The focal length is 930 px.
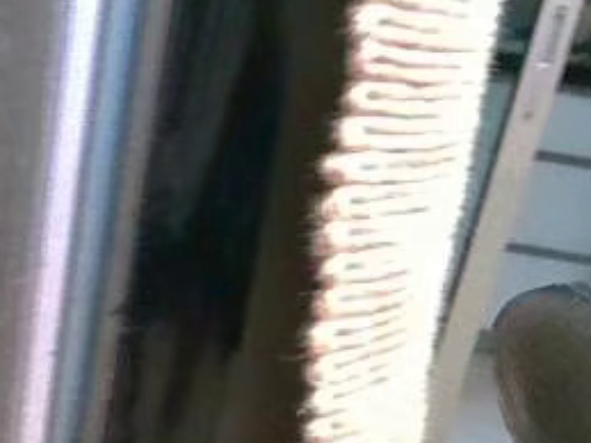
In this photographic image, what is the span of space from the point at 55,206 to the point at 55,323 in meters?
0.013

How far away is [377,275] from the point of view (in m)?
0.085

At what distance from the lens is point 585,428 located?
90 millimetres

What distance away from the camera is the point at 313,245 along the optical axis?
0.275 ft

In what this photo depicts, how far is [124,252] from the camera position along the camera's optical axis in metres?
0.095

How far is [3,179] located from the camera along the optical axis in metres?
0.094

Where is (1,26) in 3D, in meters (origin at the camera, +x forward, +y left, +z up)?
(0.089, 0.029, 0.019)

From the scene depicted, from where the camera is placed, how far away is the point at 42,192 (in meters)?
0.094

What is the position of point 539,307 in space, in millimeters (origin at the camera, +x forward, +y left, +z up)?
(105, -26, -9)

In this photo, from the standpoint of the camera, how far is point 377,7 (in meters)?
0.079

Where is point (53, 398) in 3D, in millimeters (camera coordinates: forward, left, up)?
(102, 27, -20)

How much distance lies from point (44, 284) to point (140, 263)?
0.038ft

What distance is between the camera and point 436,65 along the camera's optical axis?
85 mm

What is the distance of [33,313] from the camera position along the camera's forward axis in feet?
0.322
